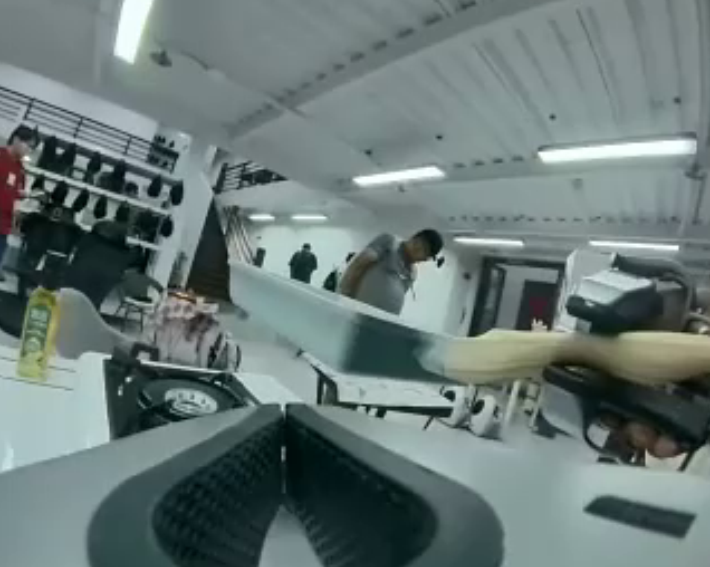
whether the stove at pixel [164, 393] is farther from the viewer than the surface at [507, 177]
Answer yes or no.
No
